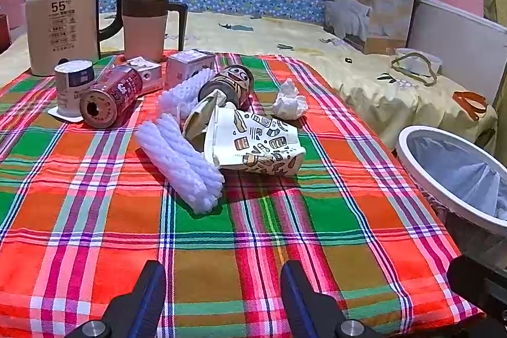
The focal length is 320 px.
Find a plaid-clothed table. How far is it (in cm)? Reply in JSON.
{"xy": [107, 237], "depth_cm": 21.1}
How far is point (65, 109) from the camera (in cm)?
33.8
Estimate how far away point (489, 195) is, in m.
0.385
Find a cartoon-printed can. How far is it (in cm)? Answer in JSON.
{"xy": [229, 86], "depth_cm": 34.3}
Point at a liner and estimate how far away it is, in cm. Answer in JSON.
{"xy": [465, 173], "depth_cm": 42.3}
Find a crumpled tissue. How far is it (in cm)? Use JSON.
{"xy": [289, 101], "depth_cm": 36.4}
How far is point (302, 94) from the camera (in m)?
0.470
